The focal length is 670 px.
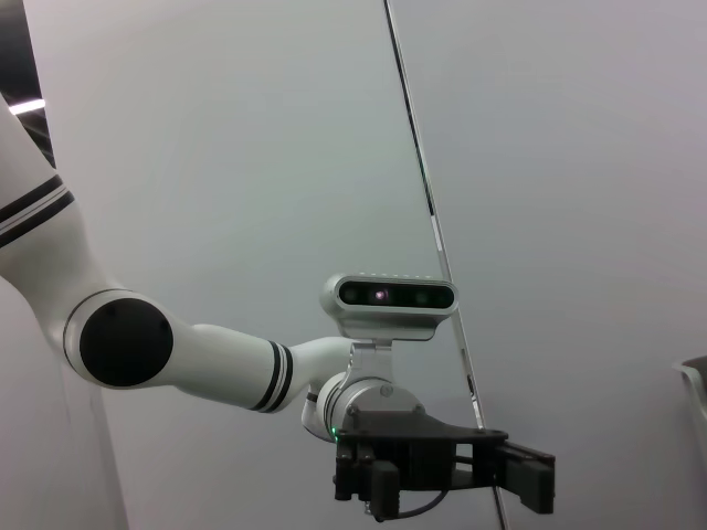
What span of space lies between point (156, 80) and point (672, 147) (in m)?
0.503

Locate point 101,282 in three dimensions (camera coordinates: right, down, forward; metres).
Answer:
(-0.158, 0.009, 0.410)

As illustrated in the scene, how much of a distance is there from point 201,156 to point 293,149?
8.8 centimetres

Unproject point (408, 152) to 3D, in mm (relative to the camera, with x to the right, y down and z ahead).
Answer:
(46, -110, 647)

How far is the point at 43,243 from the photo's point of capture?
38.7 centimetres

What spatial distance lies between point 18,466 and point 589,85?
2.327ft

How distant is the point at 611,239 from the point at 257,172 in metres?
0.347

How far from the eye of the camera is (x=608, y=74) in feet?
2.151

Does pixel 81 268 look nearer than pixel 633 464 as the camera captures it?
Yes

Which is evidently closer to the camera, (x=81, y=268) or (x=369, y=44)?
(x=81, y=268)

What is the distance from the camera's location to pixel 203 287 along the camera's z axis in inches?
25.47

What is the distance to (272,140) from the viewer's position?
0.644 metres

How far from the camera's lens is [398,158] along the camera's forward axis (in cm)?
64.7

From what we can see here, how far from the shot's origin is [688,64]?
659mm

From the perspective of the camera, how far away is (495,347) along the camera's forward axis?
0.642 m

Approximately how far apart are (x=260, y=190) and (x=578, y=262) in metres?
0.314

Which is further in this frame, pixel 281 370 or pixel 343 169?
pixel 343 169

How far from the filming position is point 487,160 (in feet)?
2.128

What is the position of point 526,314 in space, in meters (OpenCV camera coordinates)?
(0.159, 0.046, 0.645)

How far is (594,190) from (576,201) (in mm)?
21

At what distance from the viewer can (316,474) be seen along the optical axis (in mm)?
643
